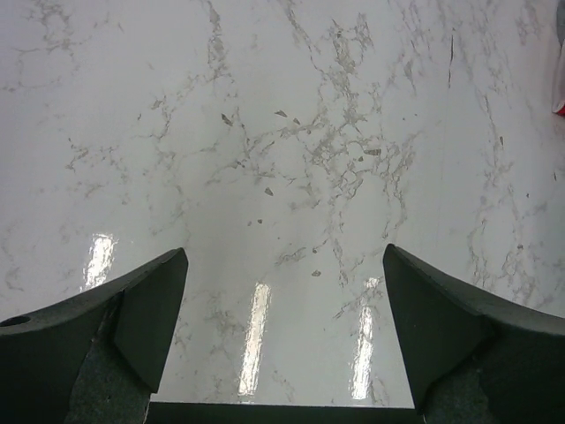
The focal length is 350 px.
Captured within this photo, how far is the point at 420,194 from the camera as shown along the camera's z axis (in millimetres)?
451

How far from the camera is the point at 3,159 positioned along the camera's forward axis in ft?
0.95

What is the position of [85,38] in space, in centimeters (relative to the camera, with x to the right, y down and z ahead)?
(-19.2, -16.6, 32.4)

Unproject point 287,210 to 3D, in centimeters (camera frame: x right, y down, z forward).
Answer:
(0.0, -0.3, 38.0)

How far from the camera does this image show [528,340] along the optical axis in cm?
6.0

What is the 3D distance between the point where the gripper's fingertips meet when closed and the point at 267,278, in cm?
22.1

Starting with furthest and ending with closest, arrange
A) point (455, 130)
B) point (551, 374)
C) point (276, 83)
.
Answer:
point (455, 130), point (276, 83), point (551, 374)

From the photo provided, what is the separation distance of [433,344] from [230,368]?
28.5 cm

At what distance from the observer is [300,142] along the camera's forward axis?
395 mm

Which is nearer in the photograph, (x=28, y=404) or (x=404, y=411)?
(x=28, y=404)

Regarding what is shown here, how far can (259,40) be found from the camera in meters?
0.39

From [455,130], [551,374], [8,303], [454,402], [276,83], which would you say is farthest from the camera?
[455,130]

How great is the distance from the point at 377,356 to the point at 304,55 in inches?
14.39

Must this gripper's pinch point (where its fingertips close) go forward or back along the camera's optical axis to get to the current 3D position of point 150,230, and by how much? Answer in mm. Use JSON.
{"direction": "forward", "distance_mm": 178}

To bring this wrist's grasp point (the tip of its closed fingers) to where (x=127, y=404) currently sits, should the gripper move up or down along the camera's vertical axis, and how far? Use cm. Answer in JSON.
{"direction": "down", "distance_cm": 3.4}

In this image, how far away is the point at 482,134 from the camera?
506mm

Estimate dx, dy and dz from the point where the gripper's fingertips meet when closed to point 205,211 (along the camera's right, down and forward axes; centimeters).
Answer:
(-8.1, -2.0, 19.8)

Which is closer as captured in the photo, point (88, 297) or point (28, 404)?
point (28, 404)

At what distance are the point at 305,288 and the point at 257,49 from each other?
0.27 meters

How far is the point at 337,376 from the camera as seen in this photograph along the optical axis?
14.99 inches

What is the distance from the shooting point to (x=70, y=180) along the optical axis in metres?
0.31

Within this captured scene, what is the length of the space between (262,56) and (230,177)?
0.15m

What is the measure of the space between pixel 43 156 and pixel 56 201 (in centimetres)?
4.1

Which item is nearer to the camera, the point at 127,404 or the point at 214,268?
the point at 127,404

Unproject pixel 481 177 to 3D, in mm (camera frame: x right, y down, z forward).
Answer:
(281, -52, 496)

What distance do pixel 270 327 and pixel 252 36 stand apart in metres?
0.32

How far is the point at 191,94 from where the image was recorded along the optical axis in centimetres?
35.5
